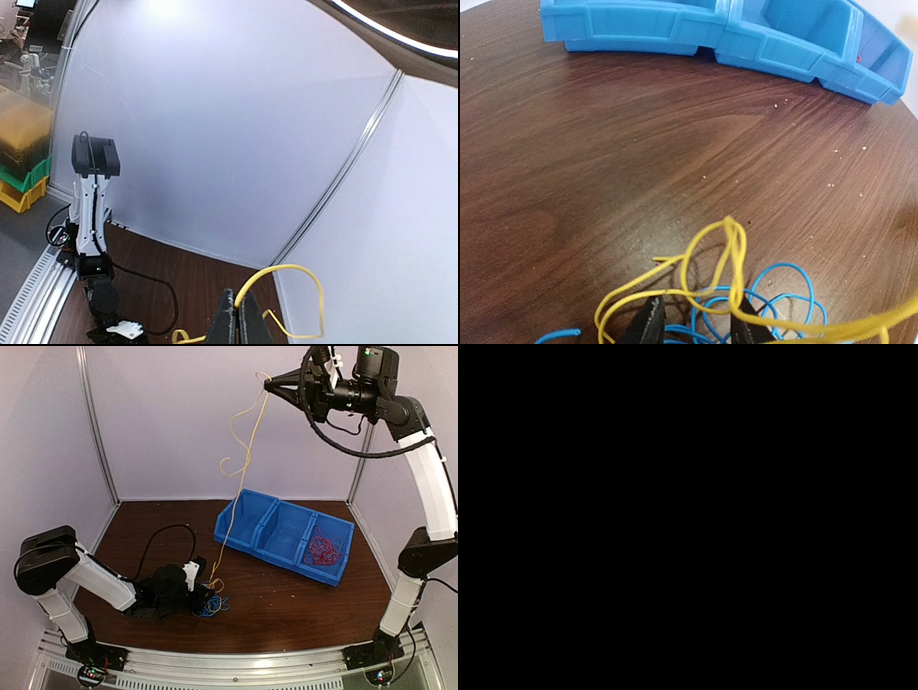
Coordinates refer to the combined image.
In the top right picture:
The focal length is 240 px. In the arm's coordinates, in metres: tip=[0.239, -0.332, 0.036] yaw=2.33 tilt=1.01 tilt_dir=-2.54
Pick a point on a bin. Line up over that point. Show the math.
Bin: at (639, 21)
Where the gripper would land: (685, 305)
Offset right in the image ≈ -0.055 m
Offset up in the image ≈ 0.187 m
Image right, in the arm's axes = (cos(yaw), sin(yaw)) = (cos(2.33), sin(2.33)) = (-0.688, 0.725)
Image up, in the arm's axes = (-sin(yaw), cos(yaw)) = (-0.725, -0.688)
Move = offset right × image right + offset up × image up = -0.055 × (-0.688, 0.725) + 0.187 × (-0.725, -0.688) = (-0.098, -0.169) m
New position = tip + move = (0.239, -0.332) + (-0.098, -0.169) = (0.141, -0.501) m
Distance to move = √((-0.098)² + (-0.169)²) = 0.195 m
Lined up before the move (within 0.02 m)? 0.195 ≥ 0.02, so no
